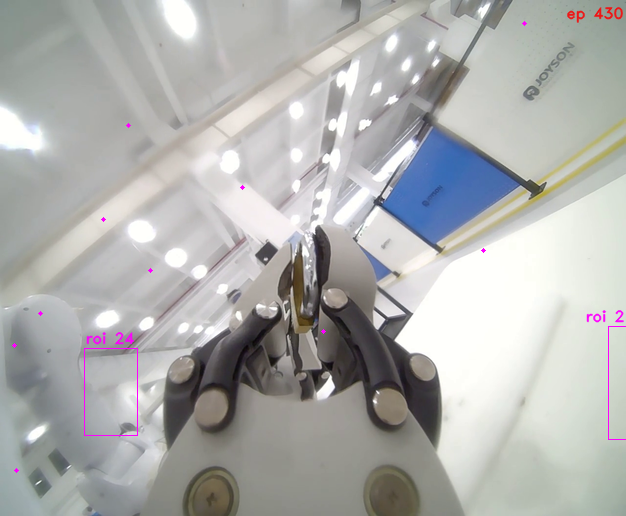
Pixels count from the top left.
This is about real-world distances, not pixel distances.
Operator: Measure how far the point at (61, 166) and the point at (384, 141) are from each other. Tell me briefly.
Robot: Estimated: 6.89 metres.
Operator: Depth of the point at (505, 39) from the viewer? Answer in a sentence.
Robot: I'd estimate 1.36 metres.
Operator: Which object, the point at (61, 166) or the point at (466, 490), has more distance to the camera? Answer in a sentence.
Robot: The point at (61, 166) is further away.
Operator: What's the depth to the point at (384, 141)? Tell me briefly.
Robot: Maybe 6.71 metres.
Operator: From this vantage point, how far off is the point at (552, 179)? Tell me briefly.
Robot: Somewhere near 1.75 metres.
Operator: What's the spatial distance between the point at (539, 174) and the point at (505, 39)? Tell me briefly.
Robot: roughly 1.06 metres
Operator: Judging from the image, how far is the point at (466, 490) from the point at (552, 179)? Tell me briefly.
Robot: roughly 2.48 metres
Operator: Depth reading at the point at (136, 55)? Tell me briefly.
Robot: Roughly 2.50 metres.
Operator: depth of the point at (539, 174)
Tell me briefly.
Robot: 1.80 metres.
